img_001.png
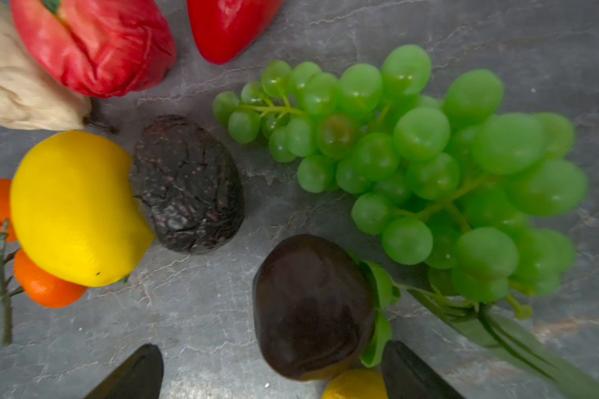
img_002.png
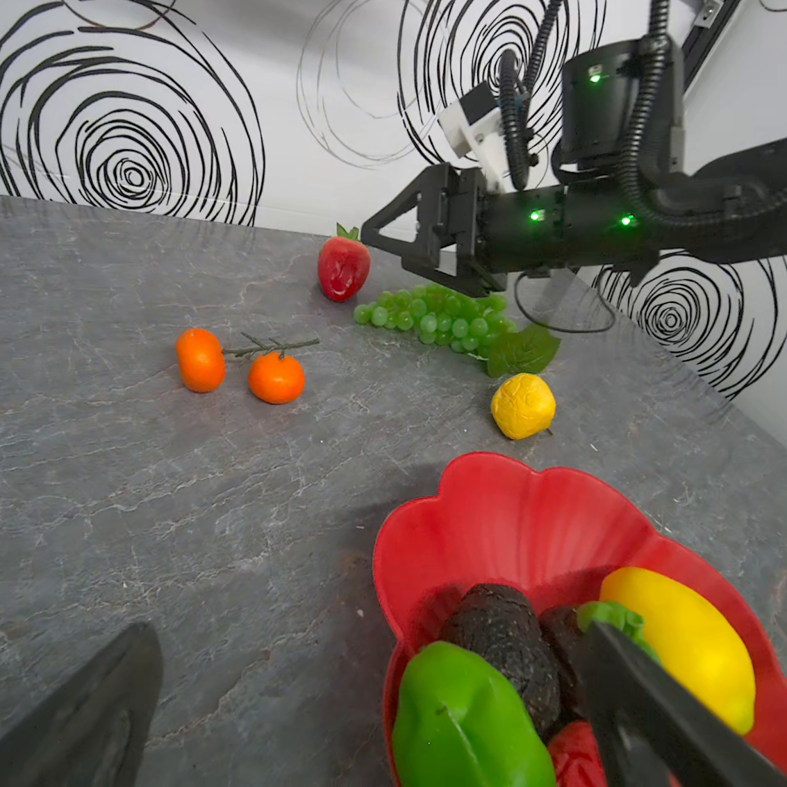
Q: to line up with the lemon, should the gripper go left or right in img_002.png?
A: right
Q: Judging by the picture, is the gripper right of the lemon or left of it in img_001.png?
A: right
